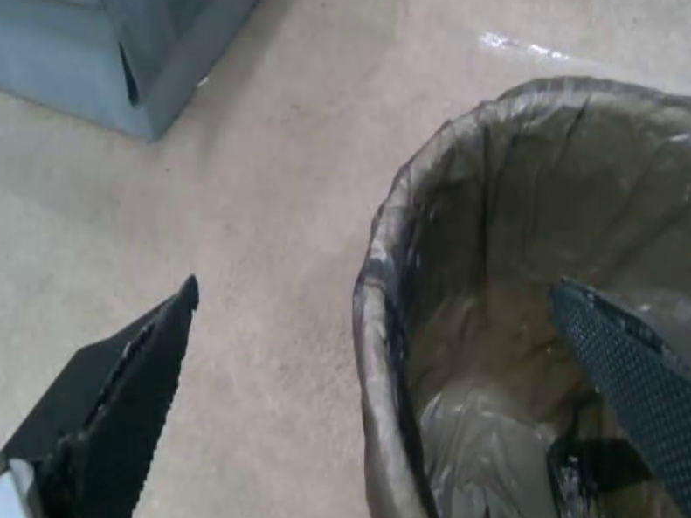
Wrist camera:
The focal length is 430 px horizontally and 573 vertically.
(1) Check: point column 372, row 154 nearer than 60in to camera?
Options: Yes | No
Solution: Yes
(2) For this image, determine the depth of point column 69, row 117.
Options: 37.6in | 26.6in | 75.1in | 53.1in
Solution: 26.6in
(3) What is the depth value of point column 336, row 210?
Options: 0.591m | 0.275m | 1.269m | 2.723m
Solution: 0.591m
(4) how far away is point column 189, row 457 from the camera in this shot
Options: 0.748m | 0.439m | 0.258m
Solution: 0.439m
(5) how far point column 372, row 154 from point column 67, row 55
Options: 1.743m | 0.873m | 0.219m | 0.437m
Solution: 0.437m
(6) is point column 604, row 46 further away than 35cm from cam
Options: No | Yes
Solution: Yes
